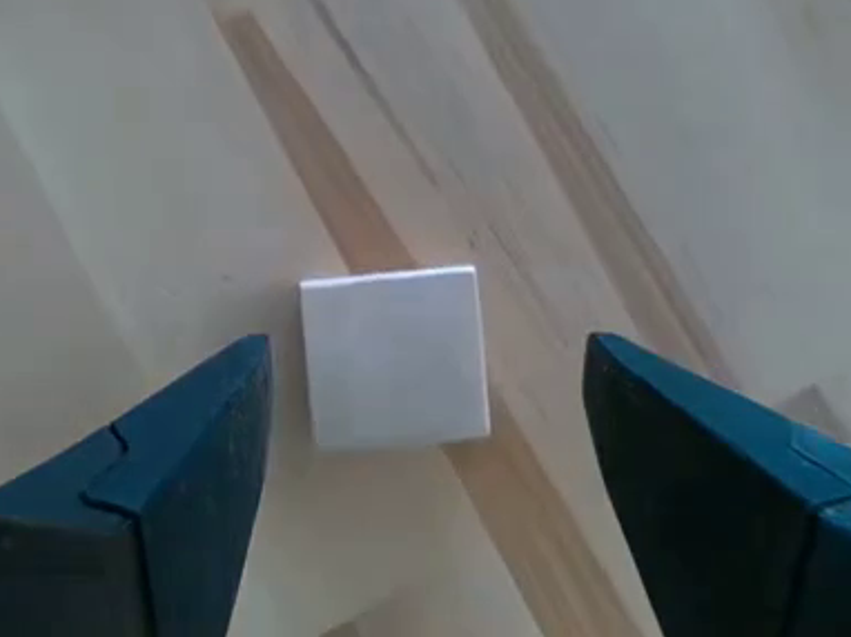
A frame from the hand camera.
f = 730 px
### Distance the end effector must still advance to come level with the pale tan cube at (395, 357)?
about 2.1 centimeters

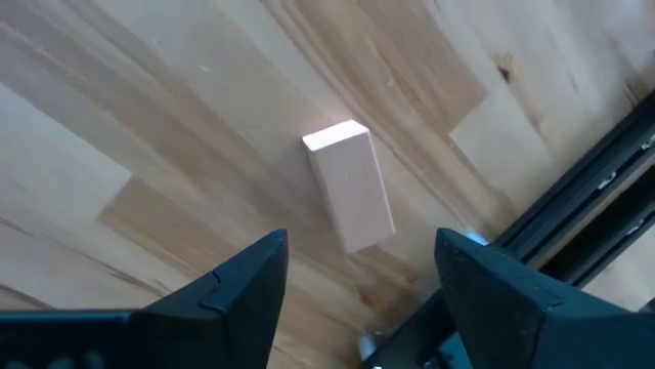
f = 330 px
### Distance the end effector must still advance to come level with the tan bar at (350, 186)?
about 8.0 centimeters

